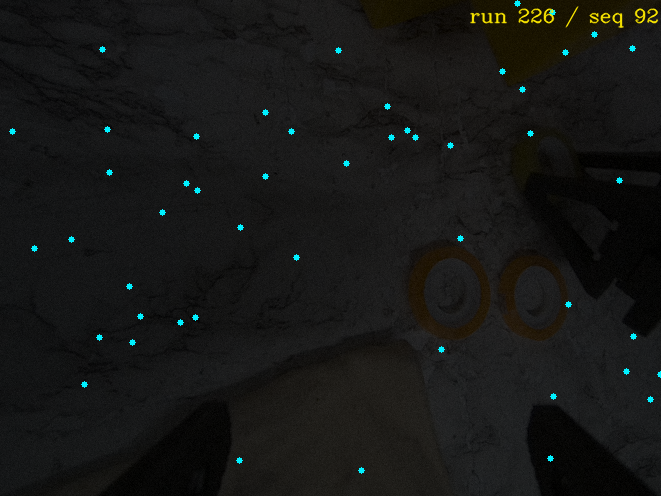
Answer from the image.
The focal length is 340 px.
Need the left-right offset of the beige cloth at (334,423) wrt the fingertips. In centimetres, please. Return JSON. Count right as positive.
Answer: {"right_cm": -2.3}
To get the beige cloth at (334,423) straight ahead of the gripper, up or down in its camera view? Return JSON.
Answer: {"value": "down"}
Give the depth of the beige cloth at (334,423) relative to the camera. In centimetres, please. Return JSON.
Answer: {"value_cm": 18.2}
